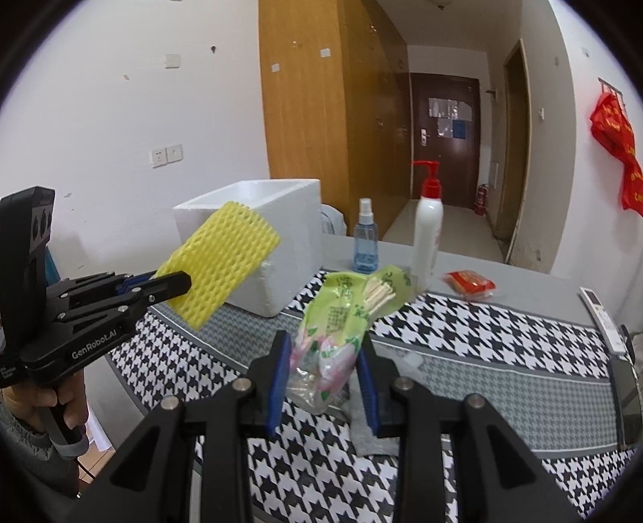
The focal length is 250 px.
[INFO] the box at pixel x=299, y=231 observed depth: 36 cm
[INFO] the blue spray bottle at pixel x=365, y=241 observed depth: 41 cm
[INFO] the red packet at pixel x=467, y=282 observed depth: 34 cm
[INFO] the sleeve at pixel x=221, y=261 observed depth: 19 cm
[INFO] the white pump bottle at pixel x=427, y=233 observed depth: 32 cm
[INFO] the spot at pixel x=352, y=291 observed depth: 13 cm
